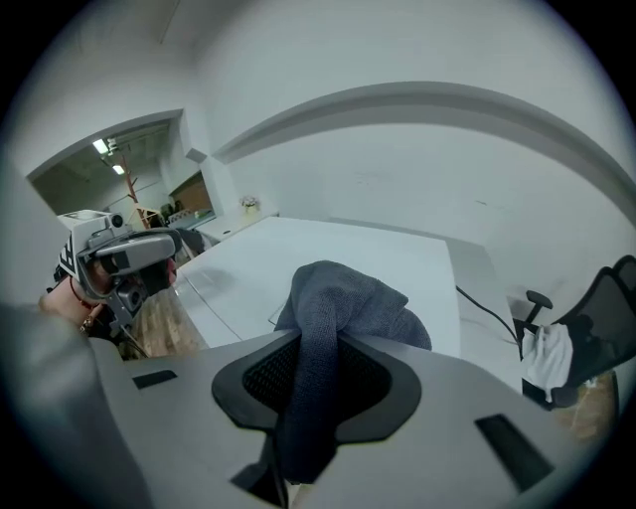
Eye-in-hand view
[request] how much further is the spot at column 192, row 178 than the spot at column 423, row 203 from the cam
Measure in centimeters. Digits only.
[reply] 157.0
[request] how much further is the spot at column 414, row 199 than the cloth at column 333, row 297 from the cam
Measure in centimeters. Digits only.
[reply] 60.5
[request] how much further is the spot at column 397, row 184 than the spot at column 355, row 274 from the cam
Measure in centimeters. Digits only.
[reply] 60.1
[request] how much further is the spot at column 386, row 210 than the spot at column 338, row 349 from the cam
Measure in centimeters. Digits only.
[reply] 75.0
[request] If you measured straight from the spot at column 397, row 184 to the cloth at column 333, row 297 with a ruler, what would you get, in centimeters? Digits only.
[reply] 86.3
